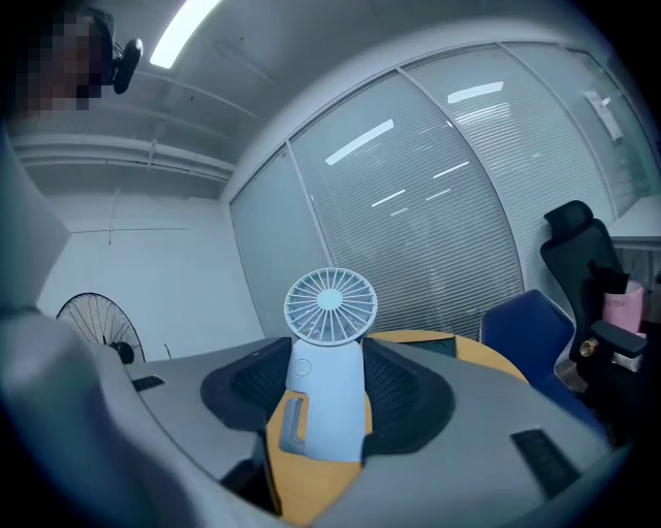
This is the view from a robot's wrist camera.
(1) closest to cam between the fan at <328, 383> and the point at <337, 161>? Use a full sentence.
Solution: Comparing how far the fan at <328, 383> and the point at <337, 161> are from the camera, the nearer is the fan at <328, 383>.
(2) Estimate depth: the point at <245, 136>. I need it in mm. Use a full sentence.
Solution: Seen from the camera, the point at <245, 136> lies at a depth of 1516 millimetres.
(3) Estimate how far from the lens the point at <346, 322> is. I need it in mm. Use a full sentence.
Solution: The range from the camera to the point at <346, 322> is 107 millimetres.
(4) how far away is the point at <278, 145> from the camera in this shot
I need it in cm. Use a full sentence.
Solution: The point at <278, 145> lies at roughly 123.6 centimetres from the camera.
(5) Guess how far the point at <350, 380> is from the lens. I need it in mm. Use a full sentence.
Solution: From where the picture was taken, the point at <350, 380> is about 86 millimetres away.
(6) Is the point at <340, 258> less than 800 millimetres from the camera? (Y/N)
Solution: N.
